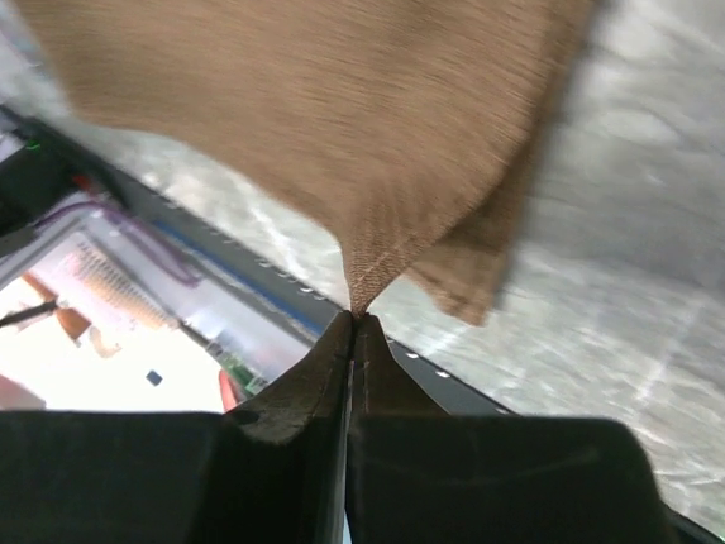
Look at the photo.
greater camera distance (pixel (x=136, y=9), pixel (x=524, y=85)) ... pixel (x=136, y=9)
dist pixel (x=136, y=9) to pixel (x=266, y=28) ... 73 millimeters
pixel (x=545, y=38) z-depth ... 96 millimeters
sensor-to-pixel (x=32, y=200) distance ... 480 millimeters
